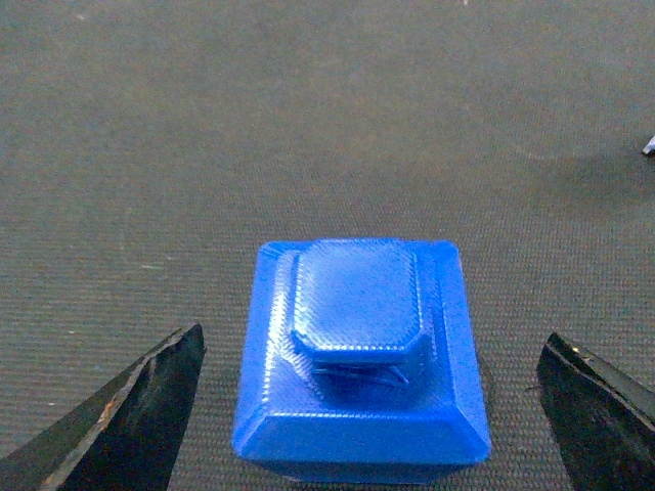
Which is closer: point x=198, y=160, point x=329, y=72?
point x=198, y=160

Which is closer: point x=299, y=385, point x=487, y=275?
point x=299, y=385

Which is closer: point x=442, y=385, point x=287, y=213?
point x=442, y=385

